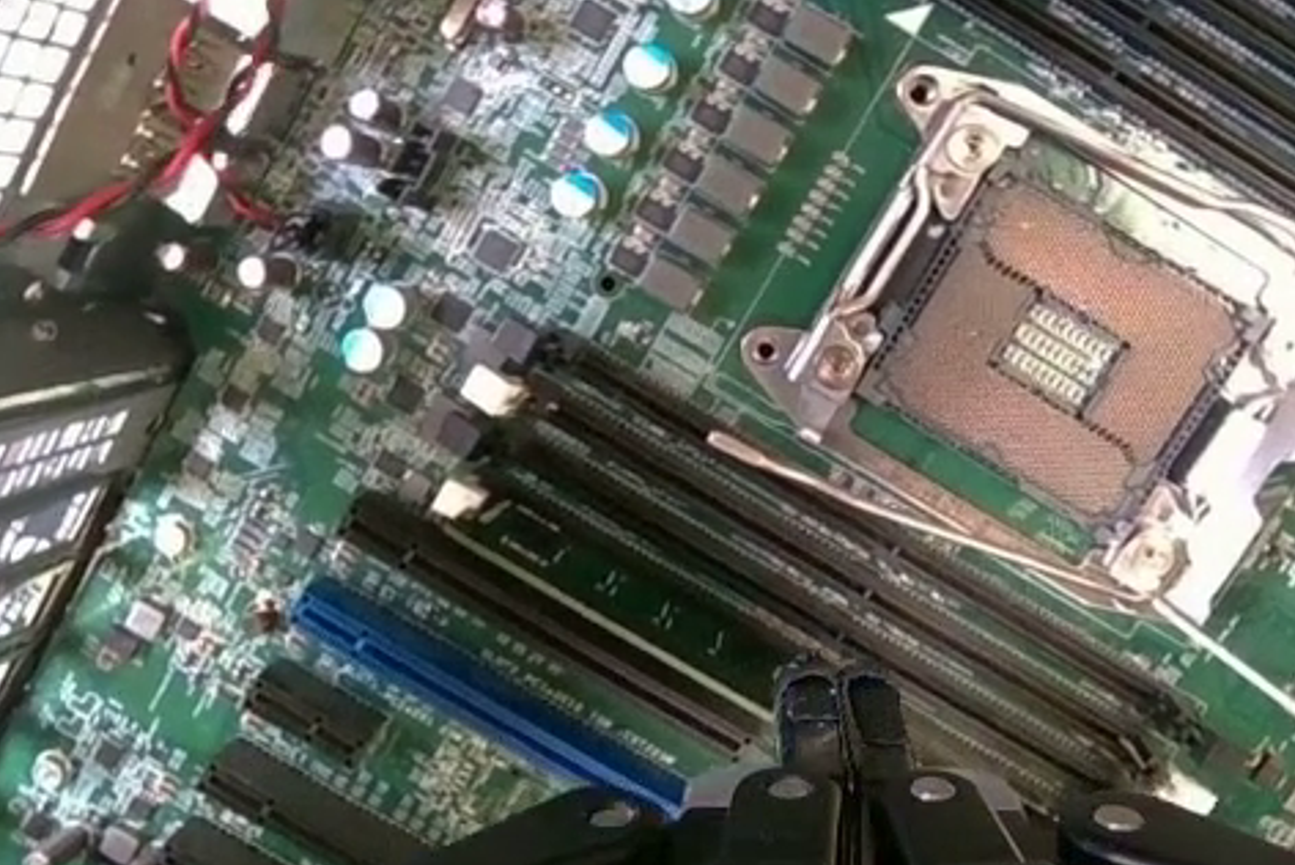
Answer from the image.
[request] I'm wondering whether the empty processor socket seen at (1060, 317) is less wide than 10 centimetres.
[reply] Yes.
